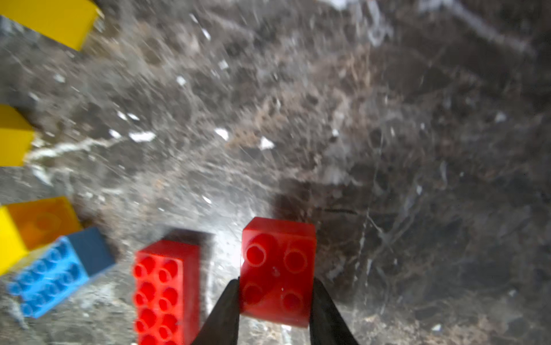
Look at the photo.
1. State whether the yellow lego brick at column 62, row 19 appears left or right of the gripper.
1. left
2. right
1. left
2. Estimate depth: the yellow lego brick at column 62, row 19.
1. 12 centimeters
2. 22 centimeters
1. 12 centimeters
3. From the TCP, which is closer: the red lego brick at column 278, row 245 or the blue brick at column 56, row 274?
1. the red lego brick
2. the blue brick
1. the red lego brick
